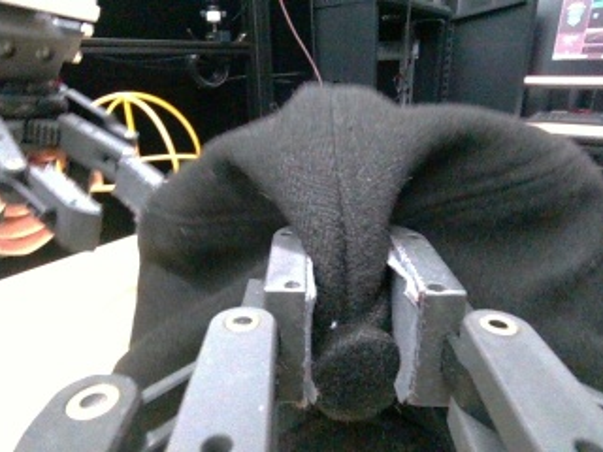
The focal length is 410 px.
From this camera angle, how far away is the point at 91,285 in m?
0.575

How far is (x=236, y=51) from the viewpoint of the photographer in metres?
1.525

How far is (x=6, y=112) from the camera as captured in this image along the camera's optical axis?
0.749ft

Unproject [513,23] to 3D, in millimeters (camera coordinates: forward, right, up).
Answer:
(1558, 816, 780)

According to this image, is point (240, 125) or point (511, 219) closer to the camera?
point (511, 219)

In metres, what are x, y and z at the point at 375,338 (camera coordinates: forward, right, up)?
(0.085, 0.015, -0.023)

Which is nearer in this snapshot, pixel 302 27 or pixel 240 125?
pixel 302 27

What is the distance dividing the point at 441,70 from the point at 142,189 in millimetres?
1903

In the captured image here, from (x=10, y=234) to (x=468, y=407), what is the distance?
0.297 meters

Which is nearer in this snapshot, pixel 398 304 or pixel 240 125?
pixel 398 304

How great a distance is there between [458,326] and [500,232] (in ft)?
0.155

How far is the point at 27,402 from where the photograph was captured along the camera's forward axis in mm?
372

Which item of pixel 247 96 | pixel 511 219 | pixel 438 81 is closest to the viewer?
pixel 511 219

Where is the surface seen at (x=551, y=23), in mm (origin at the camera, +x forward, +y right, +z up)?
(1317, 814, 661)

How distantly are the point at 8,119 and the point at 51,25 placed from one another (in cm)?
6.0

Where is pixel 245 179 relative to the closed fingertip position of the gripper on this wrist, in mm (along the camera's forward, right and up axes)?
(7, -26, 20)

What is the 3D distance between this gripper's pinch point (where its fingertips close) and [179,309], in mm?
56

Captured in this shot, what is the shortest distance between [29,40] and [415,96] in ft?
6.333

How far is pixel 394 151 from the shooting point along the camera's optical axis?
96 millimetres

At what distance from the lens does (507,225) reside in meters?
0.110

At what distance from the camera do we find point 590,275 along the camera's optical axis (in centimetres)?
10.6

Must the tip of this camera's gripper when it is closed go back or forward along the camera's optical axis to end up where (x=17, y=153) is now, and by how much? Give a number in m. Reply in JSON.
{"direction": "forward", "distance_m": 0.087}

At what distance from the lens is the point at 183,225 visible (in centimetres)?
13.0

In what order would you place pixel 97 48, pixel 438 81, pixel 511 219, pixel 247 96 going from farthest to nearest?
pixel 438 81, pixel 247 96, pixel 97 48, pixel 511 219

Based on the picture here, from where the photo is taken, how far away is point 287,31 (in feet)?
5.028

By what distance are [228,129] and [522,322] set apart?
1653 millimetres

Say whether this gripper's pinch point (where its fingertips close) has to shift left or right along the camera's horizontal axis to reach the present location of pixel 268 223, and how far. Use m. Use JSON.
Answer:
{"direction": "left", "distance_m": 0.020}
